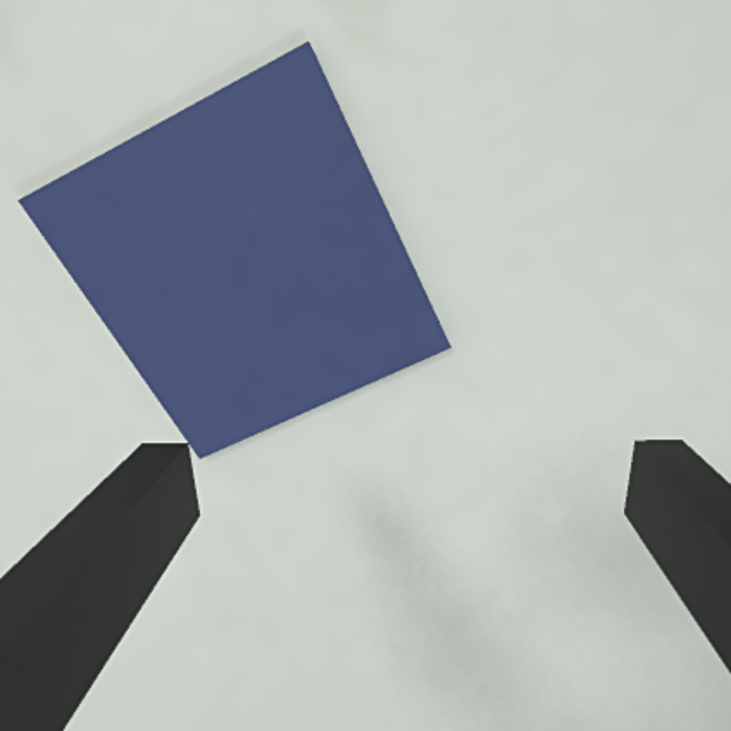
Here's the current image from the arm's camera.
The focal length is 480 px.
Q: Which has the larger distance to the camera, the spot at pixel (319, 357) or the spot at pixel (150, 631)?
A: The spot at pixel (150, 631).
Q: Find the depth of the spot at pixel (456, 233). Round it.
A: 14 centimetres.
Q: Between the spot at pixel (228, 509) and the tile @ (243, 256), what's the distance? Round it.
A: 9 centimetres.
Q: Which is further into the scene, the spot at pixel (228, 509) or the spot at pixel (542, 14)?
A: The spot at pixel (228, 509).
